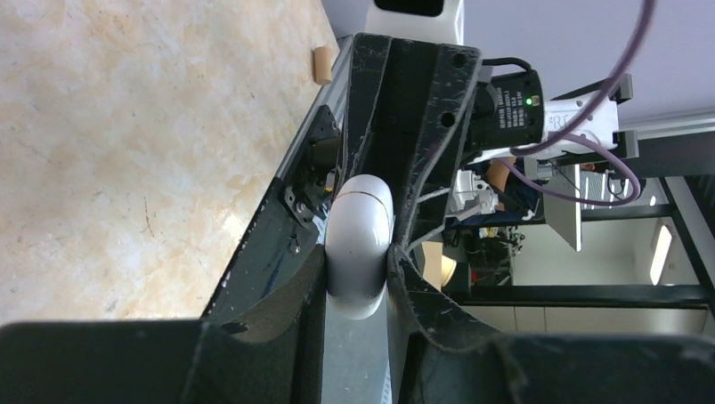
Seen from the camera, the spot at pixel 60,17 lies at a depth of 25 cm.
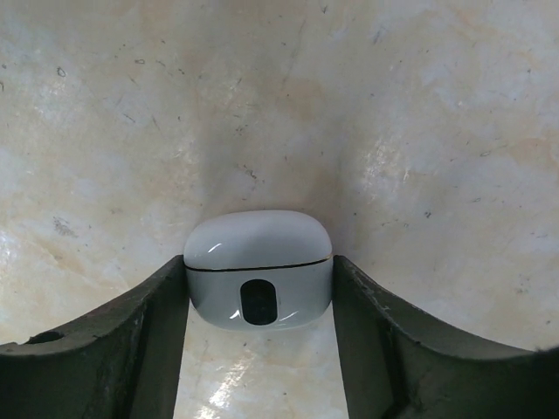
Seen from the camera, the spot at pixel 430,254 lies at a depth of 15 cm.
